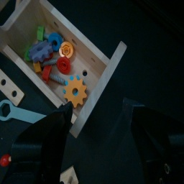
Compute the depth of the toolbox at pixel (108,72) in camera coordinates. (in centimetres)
17.8 cm
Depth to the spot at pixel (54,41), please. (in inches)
10.4 in
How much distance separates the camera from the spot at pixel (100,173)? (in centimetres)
25.0 cm
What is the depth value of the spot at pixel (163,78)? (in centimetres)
28.8 cm
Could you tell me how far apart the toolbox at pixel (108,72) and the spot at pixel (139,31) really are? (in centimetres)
19.2 cm
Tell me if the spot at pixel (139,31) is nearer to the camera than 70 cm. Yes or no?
Yes
